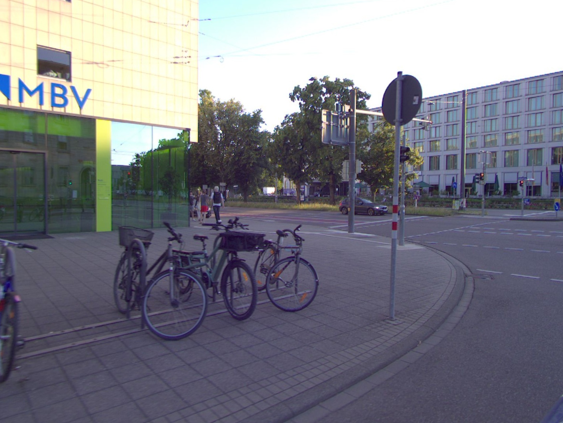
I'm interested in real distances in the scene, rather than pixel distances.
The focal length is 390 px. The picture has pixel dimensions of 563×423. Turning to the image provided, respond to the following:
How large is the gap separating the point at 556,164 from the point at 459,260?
3011 inches

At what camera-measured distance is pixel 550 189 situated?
72.3 metres

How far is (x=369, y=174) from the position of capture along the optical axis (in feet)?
149

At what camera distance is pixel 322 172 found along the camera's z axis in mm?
52013

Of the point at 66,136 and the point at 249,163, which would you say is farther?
the point at 249,163

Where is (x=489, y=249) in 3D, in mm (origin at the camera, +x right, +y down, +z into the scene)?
(6067, 1076, 11778)

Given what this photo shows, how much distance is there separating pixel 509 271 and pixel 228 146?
58254 mm

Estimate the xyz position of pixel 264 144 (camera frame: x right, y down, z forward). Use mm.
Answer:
(-2960, -10576, 63813)

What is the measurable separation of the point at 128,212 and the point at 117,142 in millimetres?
2802

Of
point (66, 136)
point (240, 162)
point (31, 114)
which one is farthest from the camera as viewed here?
point (240, 162)

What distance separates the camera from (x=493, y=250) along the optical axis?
38.2 ft

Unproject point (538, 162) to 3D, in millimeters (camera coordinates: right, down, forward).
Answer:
(46853, -8766, 73684)

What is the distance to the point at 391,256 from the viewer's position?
382 inches

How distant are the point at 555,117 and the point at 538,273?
78866mm

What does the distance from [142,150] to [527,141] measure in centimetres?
7803

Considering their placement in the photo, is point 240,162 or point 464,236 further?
point 240,162

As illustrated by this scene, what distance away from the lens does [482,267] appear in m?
8.78

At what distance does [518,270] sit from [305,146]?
161 feet

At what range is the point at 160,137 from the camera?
14.7 meters

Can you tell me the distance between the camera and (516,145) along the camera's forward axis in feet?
249

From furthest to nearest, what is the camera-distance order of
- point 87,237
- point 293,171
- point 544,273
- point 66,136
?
point 293,171 → point 66,136 → point 87,237 → point 544,273

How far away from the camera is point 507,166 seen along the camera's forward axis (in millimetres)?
77289

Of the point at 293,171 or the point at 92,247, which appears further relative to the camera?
the point at 293,171
